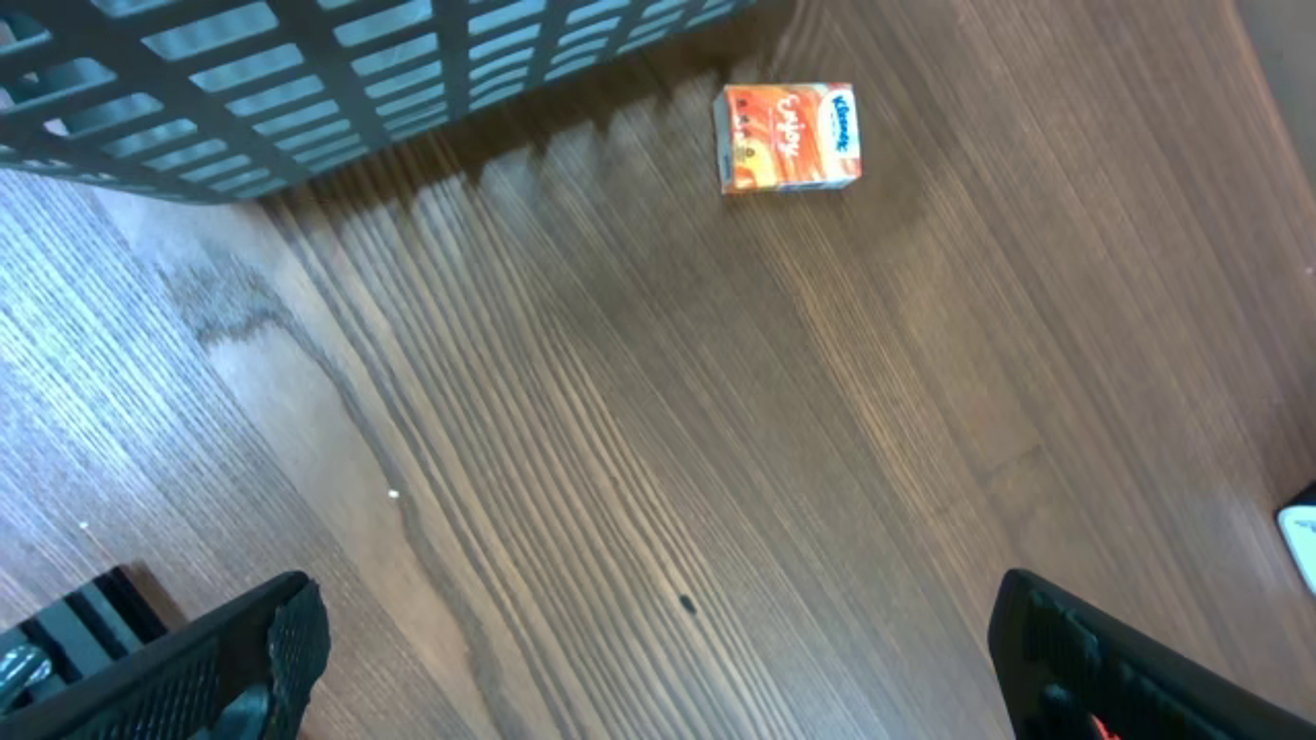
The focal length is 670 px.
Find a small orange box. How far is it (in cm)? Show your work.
Pixel: (788, 124)
Edge pixels: (719, 139), (859, 133)
Size in pixels = sqrt((859 - 719)^2 + (139 - 133)^2) = 140 px
Physical size ≈ 7.6 cm
Distance = focal length * physical size / size in pixels = 670 * 7.6 / 140 = 36.4 cm
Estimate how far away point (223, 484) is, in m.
0.316
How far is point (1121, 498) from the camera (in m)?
0.431
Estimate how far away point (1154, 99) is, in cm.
43.2
